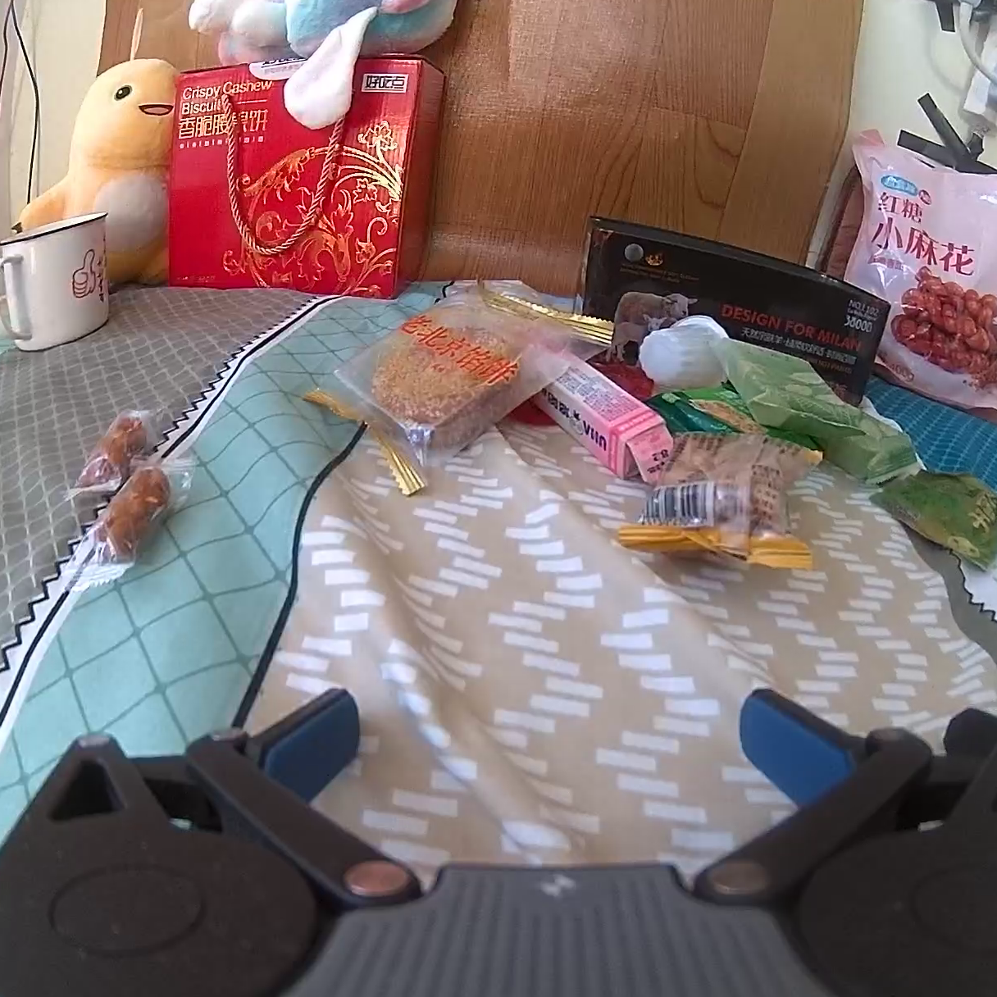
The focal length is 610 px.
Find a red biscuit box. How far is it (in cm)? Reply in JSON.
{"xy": [305, 175], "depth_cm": 36.6}
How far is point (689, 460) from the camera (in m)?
0.223
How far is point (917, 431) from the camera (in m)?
0.371
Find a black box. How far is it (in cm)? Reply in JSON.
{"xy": [739, 314], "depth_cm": 34.5}
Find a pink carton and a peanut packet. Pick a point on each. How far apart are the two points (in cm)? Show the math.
Pink carton: pixel (603, 412), depth ≈ 25.1 cm
Peanut packet: pixel (723, 503), depth ≈ 19.5 cm
Difference in the image plane ≈ 5.5 cm
Depth difference = 25.1 - 19.5 = 5.6 cm
Distance = √(difference in the image plane² + depth difference²) = √(5.5² + 5.6²) = 7.8 cm
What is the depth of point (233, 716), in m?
0.136
